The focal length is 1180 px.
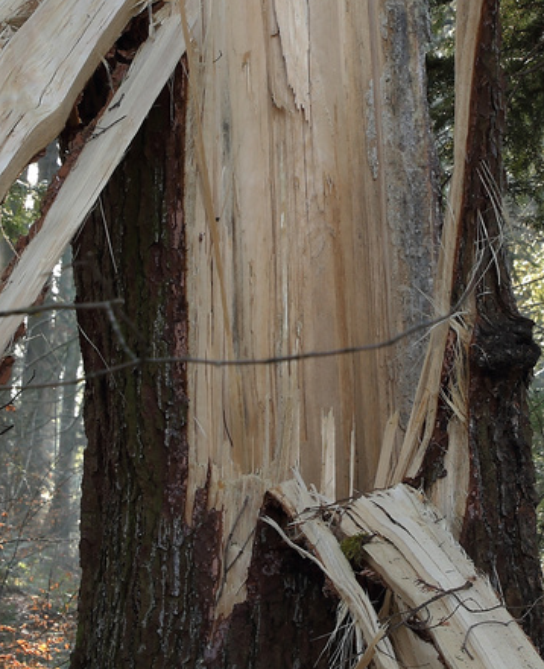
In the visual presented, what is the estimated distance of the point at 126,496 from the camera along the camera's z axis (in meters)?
2.62

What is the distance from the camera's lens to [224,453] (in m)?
2.49

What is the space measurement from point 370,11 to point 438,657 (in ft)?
4.71

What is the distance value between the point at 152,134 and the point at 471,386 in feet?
2.93

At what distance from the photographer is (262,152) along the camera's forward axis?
2.58 meters

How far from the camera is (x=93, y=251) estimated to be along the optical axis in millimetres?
2829

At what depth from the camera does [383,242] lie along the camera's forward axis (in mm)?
2619

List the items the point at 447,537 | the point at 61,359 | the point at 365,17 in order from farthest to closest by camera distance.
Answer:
the point at 61,359
the point at 365,17
the point at 447,537

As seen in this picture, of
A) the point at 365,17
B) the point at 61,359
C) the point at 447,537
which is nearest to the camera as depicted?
the point at 447,537

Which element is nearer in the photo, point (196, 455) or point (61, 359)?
point (196, 455)

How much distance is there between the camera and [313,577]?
2.39 meters

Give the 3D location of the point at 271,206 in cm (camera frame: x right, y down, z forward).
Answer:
(0, -26, 256)

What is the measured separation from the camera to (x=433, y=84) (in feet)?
14.4

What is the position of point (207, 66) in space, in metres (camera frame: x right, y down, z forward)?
(-0.14, -0.56, 2.63)

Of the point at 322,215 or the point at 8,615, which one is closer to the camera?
the point at 322,215

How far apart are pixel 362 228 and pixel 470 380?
0.41 metres

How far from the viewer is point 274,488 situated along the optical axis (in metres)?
2.40

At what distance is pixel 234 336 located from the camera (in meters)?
2.52

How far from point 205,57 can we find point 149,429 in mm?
803

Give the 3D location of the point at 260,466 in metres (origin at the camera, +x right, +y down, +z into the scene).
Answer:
(-0.02, 0.28, 2.46)

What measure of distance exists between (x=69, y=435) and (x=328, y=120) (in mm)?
21150

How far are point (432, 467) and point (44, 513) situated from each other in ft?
54.5

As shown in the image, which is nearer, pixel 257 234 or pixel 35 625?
pixel 257 234
